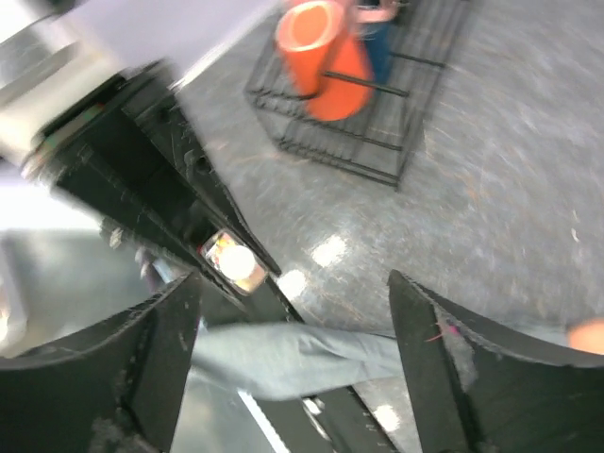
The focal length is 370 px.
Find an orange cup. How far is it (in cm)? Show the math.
Position in the image: (315, 24)
Endpoints: (291, 75), (360, 43)
Span in the image = √((360 − 291)² + (75 − 43)²) = 76 px
Physical span ≈ 7.7 cm
Distance from the camera = focal length × physical span / span in the image = 370 × 7.7 / 76 = 37.5 cm
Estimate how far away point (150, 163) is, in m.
0.19
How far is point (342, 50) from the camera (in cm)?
35.2
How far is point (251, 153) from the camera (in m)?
0.61
